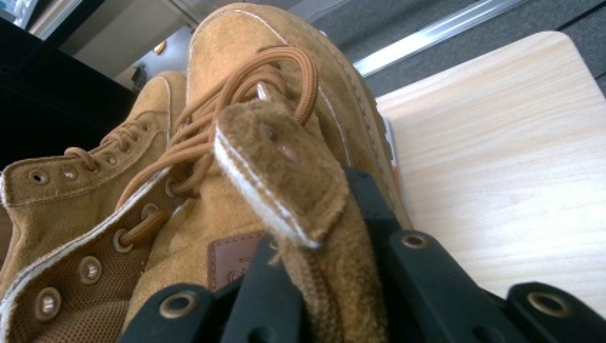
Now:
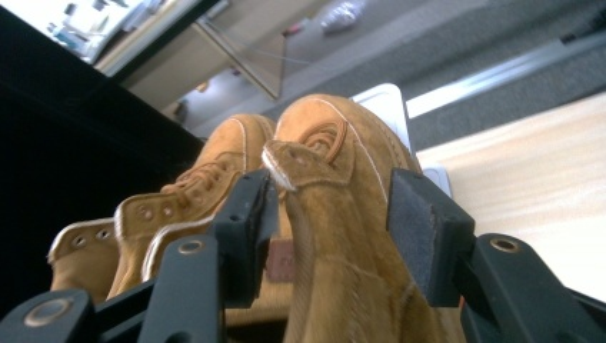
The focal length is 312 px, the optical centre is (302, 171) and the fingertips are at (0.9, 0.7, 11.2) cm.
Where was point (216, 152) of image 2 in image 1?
[139, 112]
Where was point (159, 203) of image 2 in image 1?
[57, 167]
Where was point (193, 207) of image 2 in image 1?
[104, 169]
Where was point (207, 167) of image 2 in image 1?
[125, 128]
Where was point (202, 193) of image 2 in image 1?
[116, 155]
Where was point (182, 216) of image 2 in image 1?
[88, 179]
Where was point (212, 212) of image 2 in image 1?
[127, 173]
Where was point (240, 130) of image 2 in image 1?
[165, 88]
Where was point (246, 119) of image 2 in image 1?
[171, 75]
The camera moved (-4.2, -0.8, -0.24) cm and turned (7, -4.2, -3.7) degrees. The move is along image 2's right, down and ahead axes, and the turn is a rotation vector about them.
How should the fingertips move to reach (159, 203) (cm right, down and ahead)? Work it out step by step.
Match in image 1: (57, 167)
Lens distortion: small
Without the rotation = (57, 167) rotated by (-7, 4.2, 3.7) degrees = (91, 190)
Shift in x = 91 − 159 = -68 px
Pixels from centre = 91 − 302 = -211 px
Depth = (focal length × move right − pixels from centre × move ahead) / shift = (312 × (-4.2) − (-211) × (-0.24)) / (-68) = (-1310.4 − 50.64) / (-68) = -1361.04 / (-68) = 20.0 cm
Right of the camera = (x − centre x) × depth / focal length = (159 − 302) × 20.0 / 312 = -9.2 cm
Down from the camera = (y − centre y) × depth / focal length = (203 − 171) × 20.0 / 312 = 2.1 cm
Offset = (right, down, depth) − fingertips = (-9.2, 2.1, 20.0) − (0.9, 0.7, 11.2) = (-10.1, 1.4, 8.8) cm
Is that point where the fingertips would close? no
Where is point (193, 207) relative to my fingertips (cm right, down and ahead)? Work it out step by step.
Match in image 1: (104, 169)
Lens distortion: small
Without the rotation = (104, 169) rotated by (-7, 4.2, 3.7) degrees = (133, 195)
Shift in x = 133 − 193 = -60 px
Pixels from centre = 133 − 302 = -169 px
Depth = (focal length × move right − pixels from centre × move ahead) / shift = (312 × (-4.2) − (-169) × (-0.24)) / (-60) = (-1310.4 − 40.56) / (-60) = -1350.96 / (-60) = 22.5 cm
Right of the camera = (x − centre x) × depth / focal length = (193 − 302) × 22.5 / 312 = -7.9 cm
Down from the camera = (y − centre y) × depth / focal length = (207 − 171) × 22.5 / 312 = 2.6 cm
Offset = (right, down, depth) − fingertips = (-7.9, 2.6, 22.5) − (0.9, 0.7, 11.2) = (-8.8, 1.9, 11.3) cm
Is that point where the fingertips would close? no
